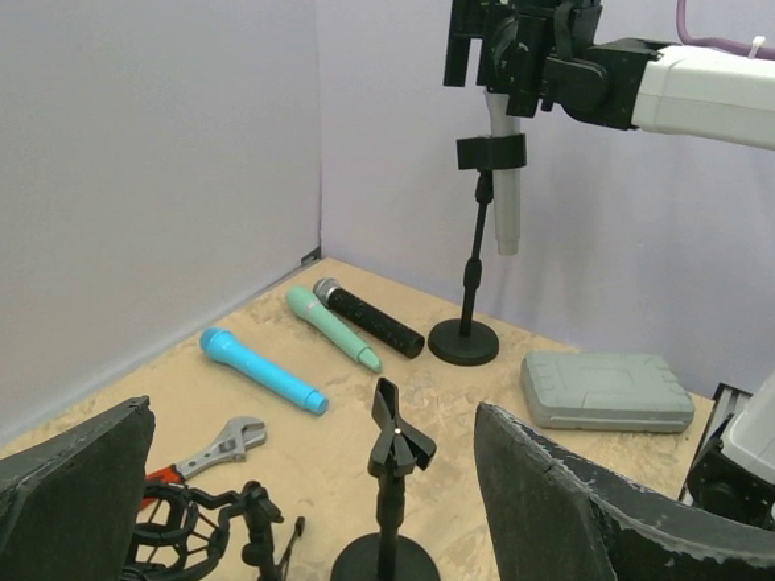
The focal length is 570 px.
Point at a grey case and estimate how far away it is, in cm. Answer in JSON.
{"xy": [613, 392], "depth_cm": 72.9}
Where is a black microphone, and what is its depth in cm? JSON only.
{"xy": [345, 304], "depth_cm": 93.5}
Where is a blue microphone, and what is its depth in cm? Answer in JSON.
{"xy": [225, 349], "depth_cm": 83.1}
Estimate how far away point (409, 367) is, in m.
0.847
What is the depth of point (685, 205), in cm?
72.5
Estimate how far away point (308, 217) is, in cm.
110.2
